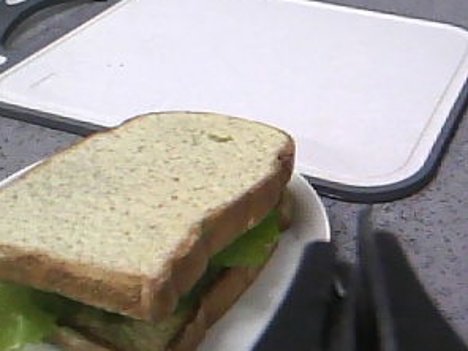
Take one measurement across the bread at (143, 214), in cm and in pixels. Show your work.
Actual size ≈ 13.7 cm
Endpoints: (27, 284), (282, 131)
Size in pixels = √((282 − 27)² + (284 − 131)²) = 297 px
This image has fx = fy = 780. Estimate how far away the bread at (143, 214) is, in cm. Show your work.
Distance = focal length × actual size / size in pixels = 780 × 13.7 / 297 = 36.0 cm
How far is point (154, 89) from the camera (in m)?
0.533
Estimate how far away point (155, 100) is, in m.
0.520
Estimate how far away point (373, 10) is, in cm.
67.7
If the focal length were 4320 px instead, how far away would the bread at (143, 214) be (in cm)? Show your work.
Distance = focal length × actual size / size in pixels = 4320 × 13.7 / 297 = 199.3 cm
